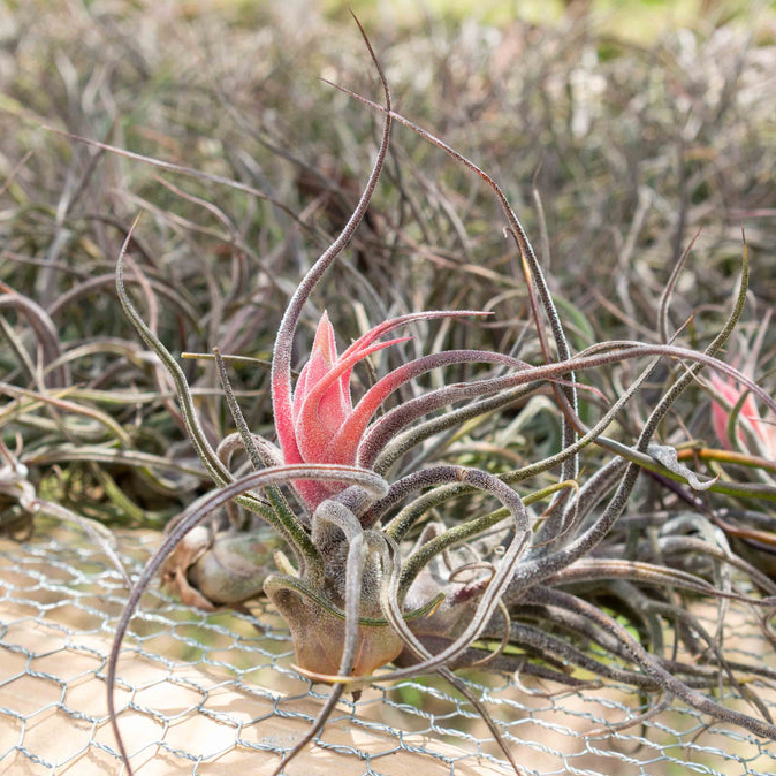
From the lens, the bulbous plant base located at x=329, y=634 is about 289 millimetres away.
